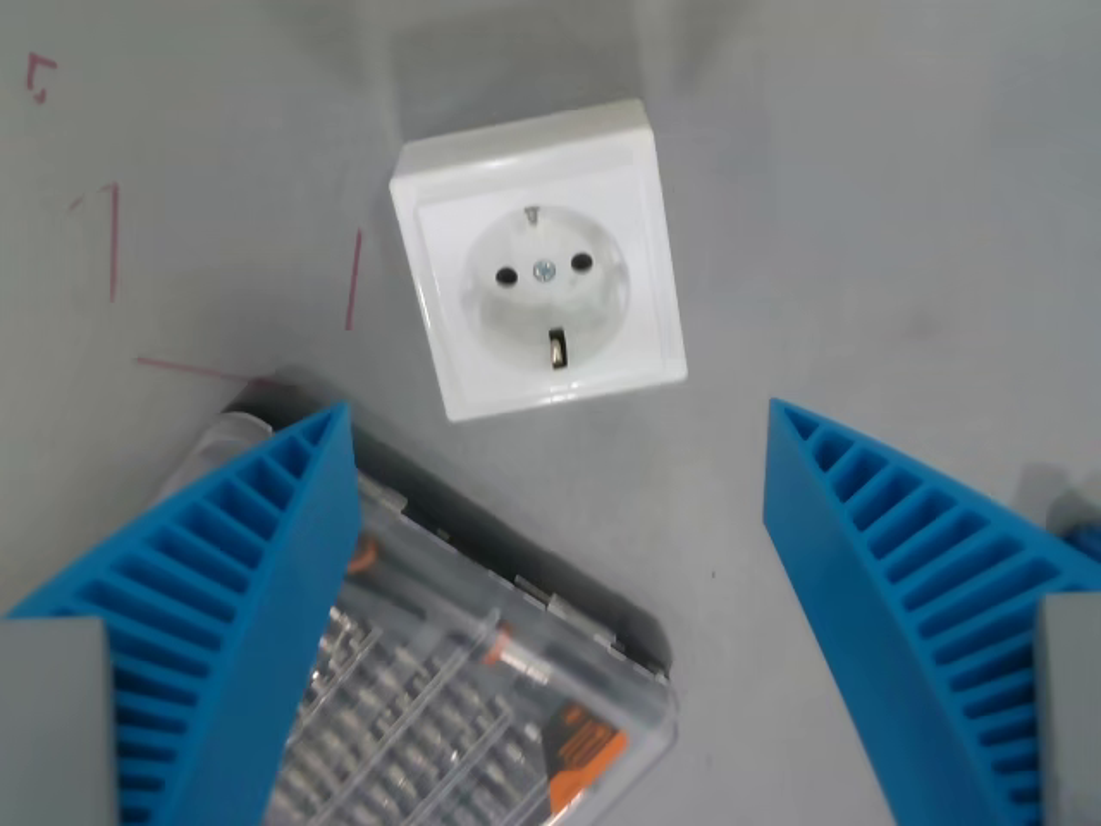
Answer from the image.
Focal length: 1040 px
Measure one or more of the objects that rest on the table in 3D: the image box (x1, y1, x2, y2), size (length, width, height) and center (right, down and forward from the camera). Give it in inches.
1. white power socket: [391, 102, 686, 420], [2.5, 2.4, 1.9], [-0.1, -1.6, 10.5] in

